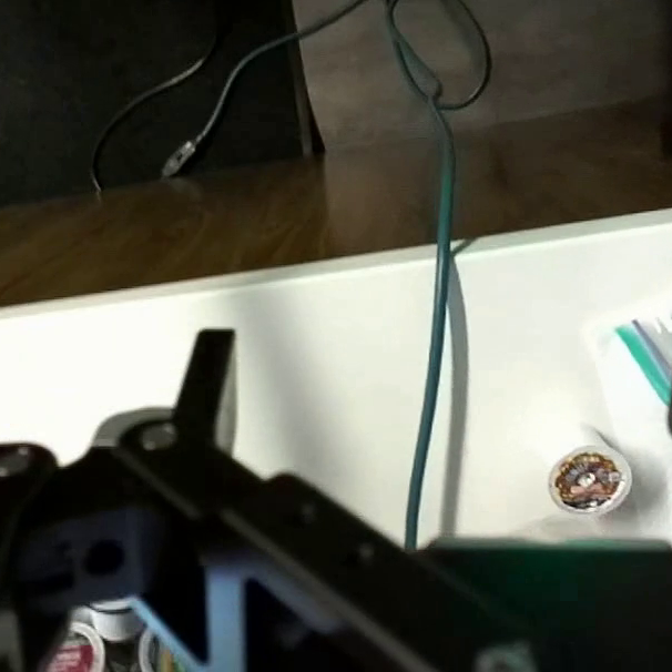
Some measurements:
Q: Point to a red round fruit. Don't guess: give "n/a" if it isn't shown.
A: n/a
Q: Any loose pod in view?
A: Yes
